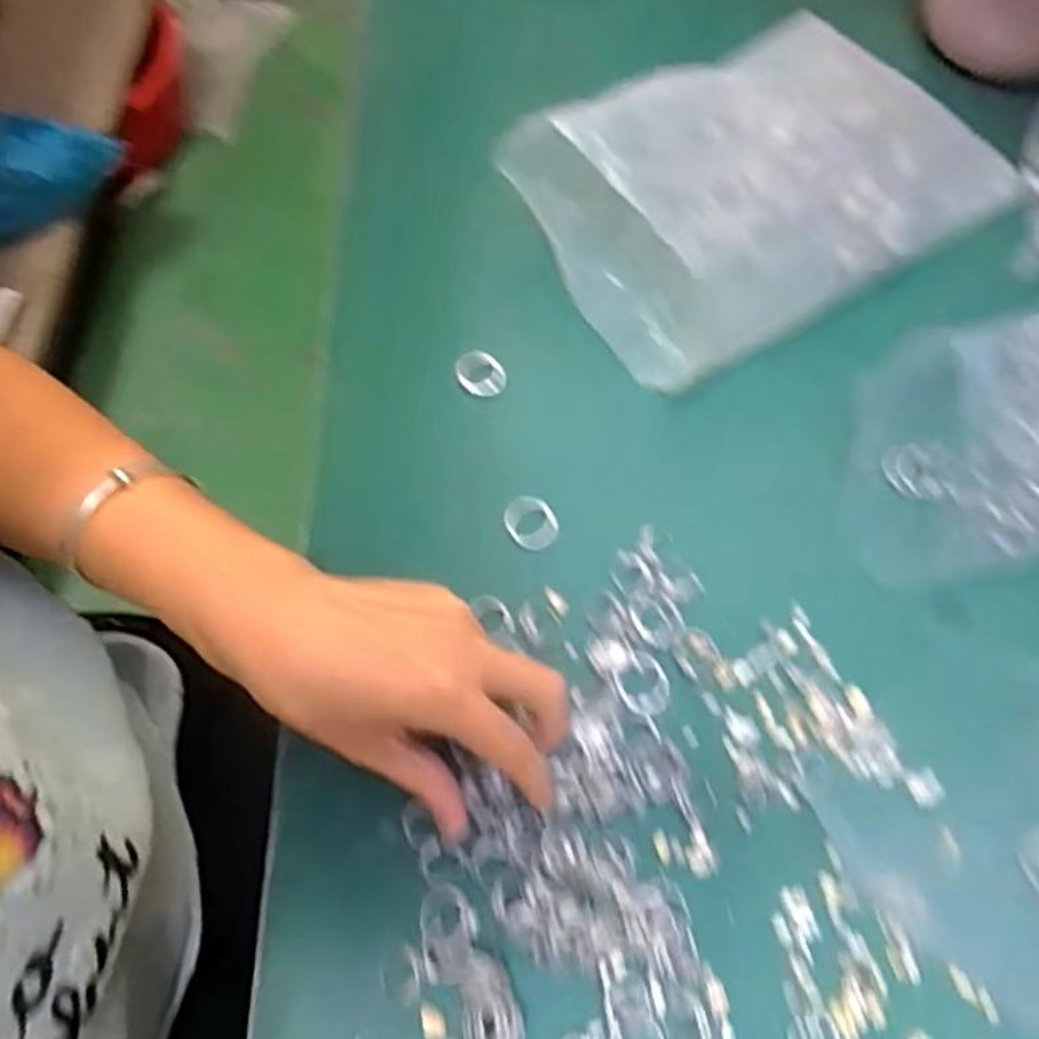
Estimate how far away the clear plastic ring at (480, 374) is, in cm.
40.2
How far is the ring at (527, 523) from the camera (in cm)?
37.0
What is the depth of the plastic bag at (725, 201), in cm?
41.2
